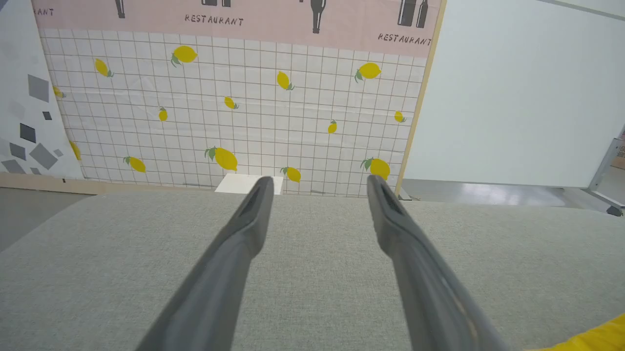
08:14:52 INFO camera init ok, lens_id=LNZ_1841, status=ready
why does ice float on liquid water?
water expands as it freezes, so ice is less dense than liquid water.
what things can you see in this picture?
two gripper fingers, a grey textured surface, a patterned backdrop, a plain white panel and a bit of something yellow in the corner.
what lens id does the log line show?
LNZ_1841
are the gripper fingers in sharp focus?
no, they look blurry
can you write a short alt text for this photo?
a gripper's two dark fingers reach over a grey surface toward a backdrop with a fruit print.
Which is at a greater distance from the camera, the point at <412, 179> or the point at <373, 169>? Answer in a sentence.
Ranking the point at <412, 179> and the point at <373, 169> by depth, the farther comes out as the point at <412, 179>.
